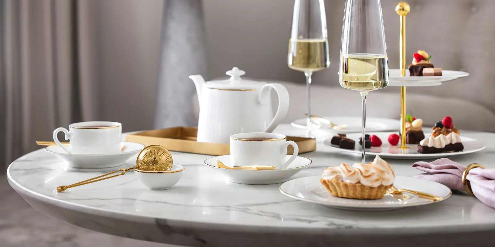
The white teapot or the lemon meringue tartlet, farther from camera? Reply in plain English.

Looks like the white teapot.

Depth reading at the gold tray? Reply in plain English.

About 134.0 centimeters.

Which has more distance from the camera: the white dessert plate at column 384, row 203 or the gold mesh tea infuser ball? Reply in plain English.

The gold mesh tea infuser ball is further away.

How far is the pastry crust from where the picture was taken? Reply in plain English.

90.5 centimeters from the camera.

